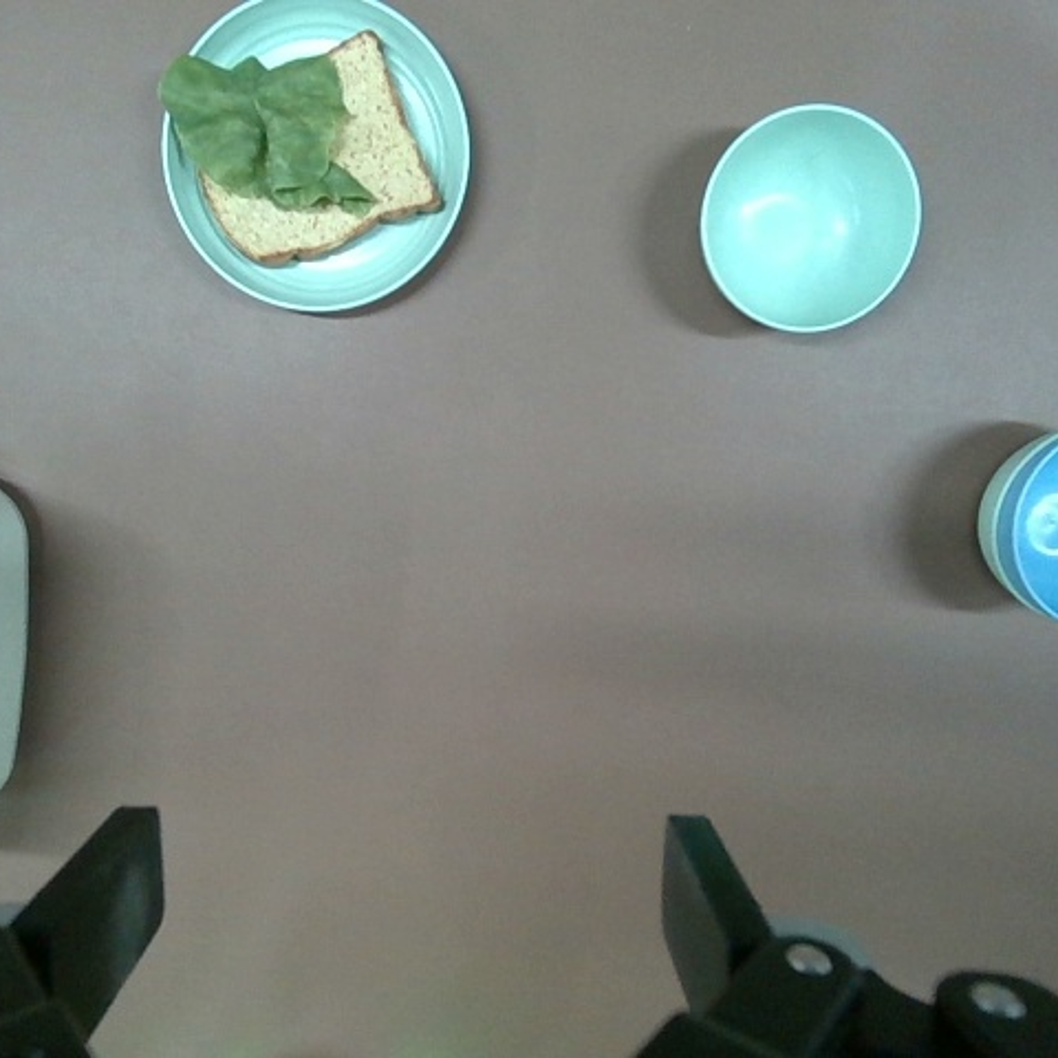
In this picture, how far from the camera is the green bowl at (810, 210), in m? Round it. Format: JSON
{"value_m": 0.56}
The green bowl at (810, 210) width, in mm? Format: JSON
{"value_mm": 133}
